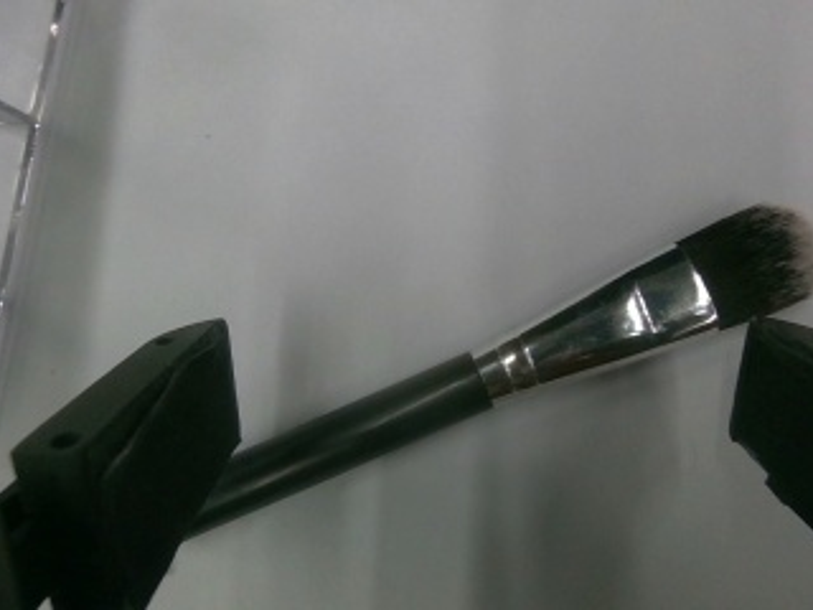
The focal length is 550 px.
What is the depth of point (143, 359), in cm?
7.6
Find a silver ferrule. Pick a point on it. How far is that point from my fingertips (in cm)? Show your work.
Where the fingertips would meet: at (474, 341), depth ≈ 11.4 cm
Silver ferrule: at (649, 311), depth ≈ 10.4 cm
Ahead = object depth - fingertip depth = 10.4 - 11.4 = -1.0 cm
Right of the fingertips ≈ 3.2 cm
Down from the fingertips ≈ -0.6 cm
Total distance = √(ahead² + right² + down²) = √((-1.0)² + 3.2² + (-0.6)²) = 3.4 cm
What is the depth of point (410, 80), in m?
0.119
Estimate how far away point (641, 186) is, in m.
0.114
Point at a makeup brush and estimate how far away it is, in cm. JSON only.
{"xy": [735, 273], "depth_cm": 10.3}
